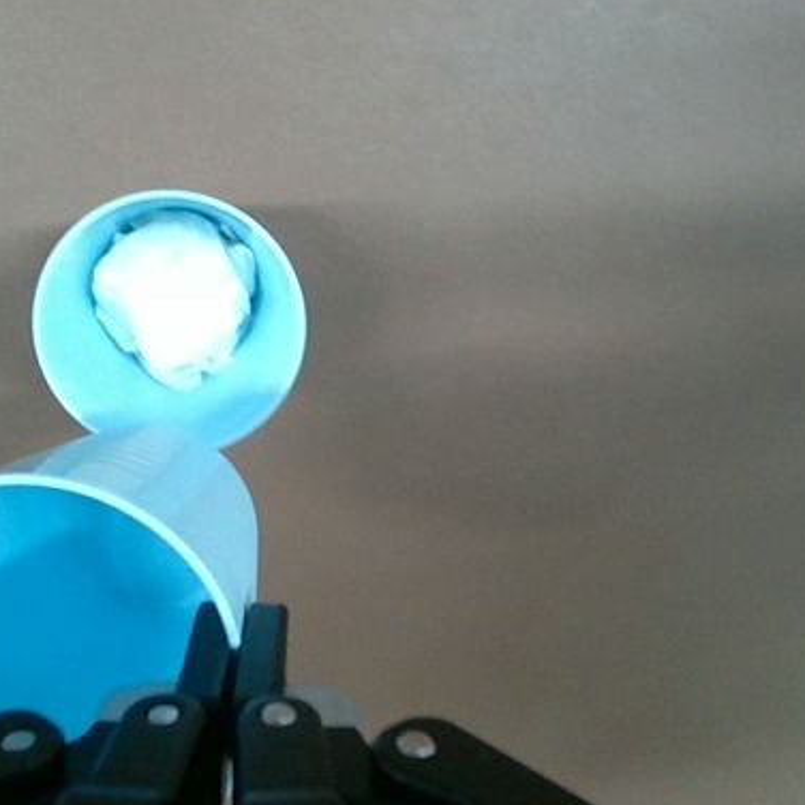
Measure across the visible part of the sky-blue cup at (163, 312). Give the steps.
Real size ≈ 8.2 cm
Edge pixels: (34, 295), (304, 332)
Size in pixels = √((304 - 34)² + (332 - 295)²) = 273 px
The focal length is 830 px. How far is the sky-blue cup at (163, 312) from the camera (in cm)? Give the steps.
Distance from the camera = focal length × real size / size in pixels = 830 × 8.2 / 273 = 24.9 cm
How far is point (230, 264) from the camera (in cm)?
27.2
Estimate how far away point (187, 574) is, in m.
0.223
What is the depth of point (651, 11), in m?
0.304
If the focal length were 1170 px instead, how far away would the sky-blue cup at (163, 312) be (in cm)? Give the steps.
Distance from the camera = focal length × real size / size in pixels = 1170 × 8.2 / 273 = 35.1 cm
